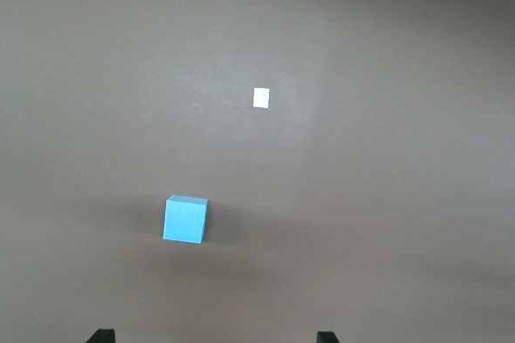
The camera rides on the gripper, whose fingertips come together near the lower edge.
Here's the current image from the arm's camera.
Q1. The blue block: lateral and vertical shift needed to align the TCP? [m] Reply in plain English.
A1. Shift 0.070 m to the left and 0.027 m up.

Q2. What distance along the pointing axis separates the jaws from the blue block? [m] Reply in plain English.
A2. Something like 0.355 m.

